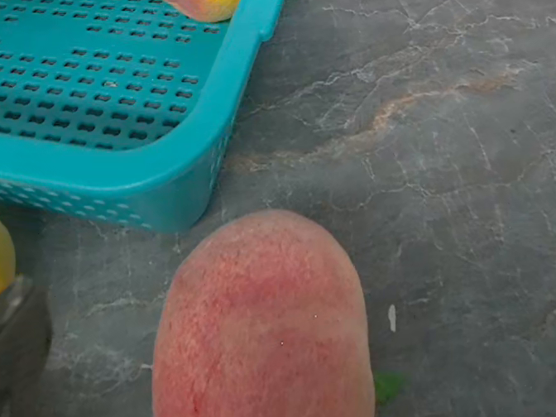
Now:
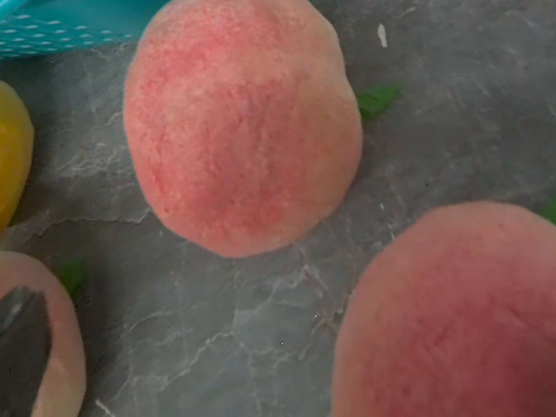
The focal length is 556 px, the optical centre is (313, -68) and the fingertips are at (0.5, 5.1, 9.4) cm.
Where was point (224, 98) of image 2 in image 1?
[286, 344]
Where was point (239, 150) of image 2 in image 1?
[288, 407]
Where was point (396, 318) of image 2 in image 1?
out of view
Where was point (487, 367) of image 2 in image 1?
out of view
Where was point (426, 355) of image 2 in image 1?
out of view
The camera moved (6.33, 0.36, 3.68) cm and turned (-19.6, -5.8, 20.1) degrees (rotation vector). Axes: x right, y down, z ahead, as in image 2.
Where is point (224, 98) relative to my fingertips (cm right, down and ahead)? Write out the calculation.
Same point in image 1: (286, 344)
Lens distortion: small
Corrected for the turn = (286, 344) rotated by (19.6, 5.8, -20.1) degrees = (433, 85)
Shift in x = 433 - 224 = 209 px
Pixels from centre = 433 - 313 = 120 px
Depth = (focal length * move right - pixels from centre * move ahead) / shift = (556 * 6.33 - 120 * 3.68) / 209 = (3519.48 - 441.6) / 209 = 3077.88 / 209 = 14.7 cm
Right of the camera ≈ -2.4 cm
Down from the camera ≈ 4.1 cm
Offset = (right, down, depth) - fingertips = (-2.4, 4.1, 14.7) - (0.5, 5.1, 9.4) = (-2.9, -1.0, 5.3) cm
Between the fingers? no
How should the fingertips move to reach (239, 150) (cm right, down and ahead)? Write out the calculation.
Same point in image 1: (288, 407)
Lens distortion: small
Corrected for the turn = (288, 407) rotated by (19.6, 5.8, -20.1) degrees = (450, 126)
Shift in x = 450 - 239 = 211 px
Pixels from centre = 450 - 313 = 137 px
Depth = (focal length * move right - pixels from centre * move ahead) / shift = (556 * 6.33 - 137 * 3.68) / 211 = (3519.48 - 504.16) / 211 = 3015.32 / 211 = 14.3 cm
Right of the camera ≈ -1.9 cm
Down from the camera ≈ 5.2 cm
Offset = (right, down, depth) - fingertips = (-1.9, 5.2, 14.3) - (0.5, 5.1, 9.4) = (-2.4, 0.1, 4.9) cm
Between the fingers? no
